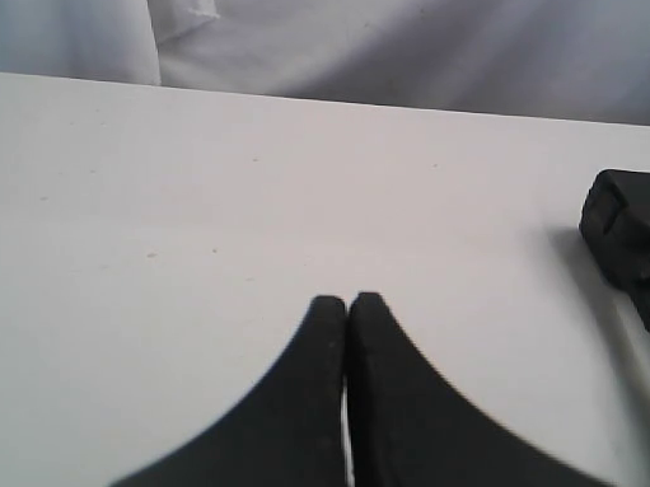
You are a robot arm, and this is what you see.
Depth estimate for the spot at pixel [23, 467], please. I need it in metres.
0.310 m
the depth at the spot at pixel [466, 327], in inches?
15.7 in
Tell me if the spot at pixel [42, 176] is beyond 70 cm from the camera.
no
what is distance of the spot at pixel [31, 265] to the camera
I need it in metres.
0.429 m
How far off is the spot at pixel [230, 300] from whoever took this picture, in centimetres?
40.8 cm
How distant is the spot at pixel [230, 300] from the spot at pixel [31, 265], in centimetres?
13.9 cm
